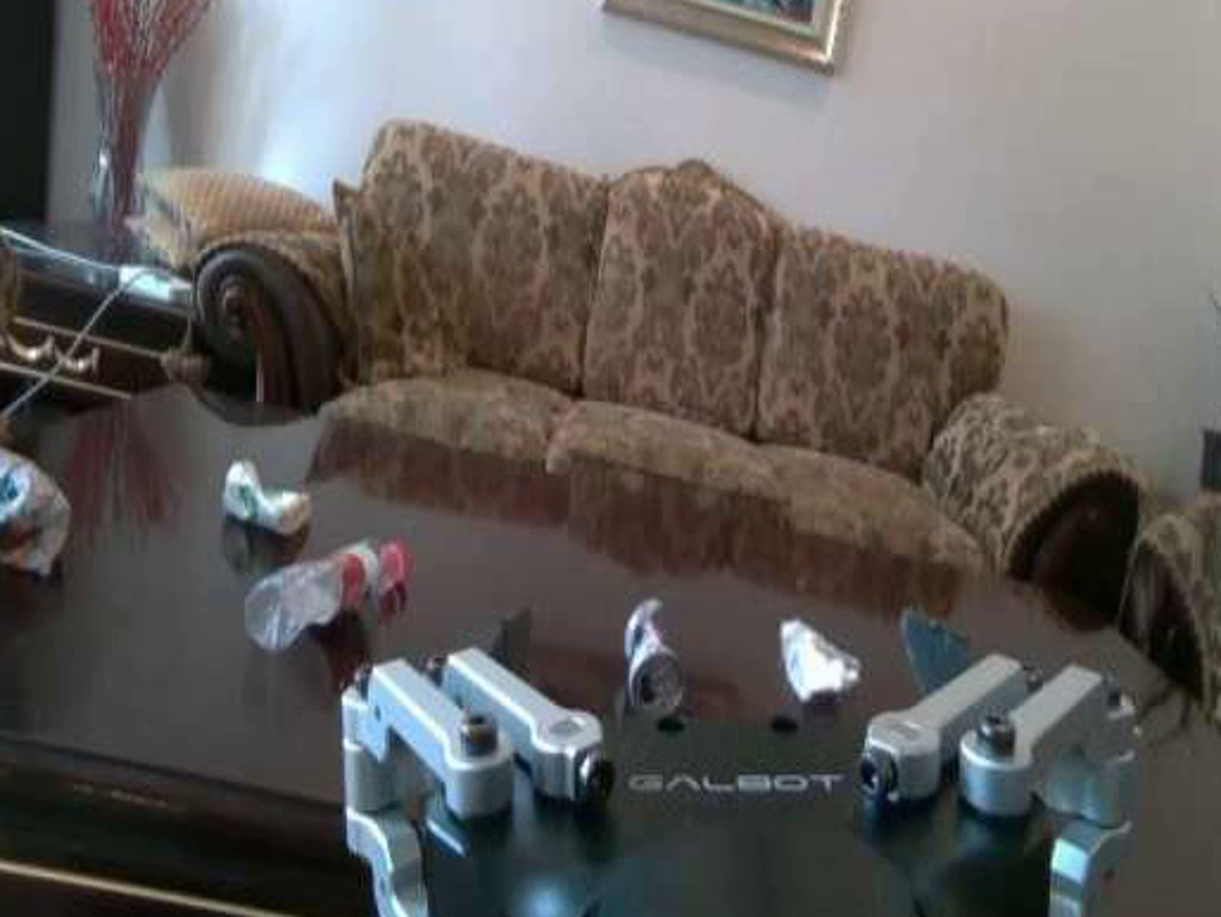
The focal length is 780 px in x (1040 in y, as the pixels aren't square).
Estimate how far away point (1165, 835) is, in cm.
79.8
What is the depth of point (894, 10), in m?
2.620
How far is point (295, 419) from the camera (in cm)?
136.0
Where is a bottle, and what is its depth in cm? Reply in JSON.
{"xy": [307, 595], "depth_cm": 73.9}
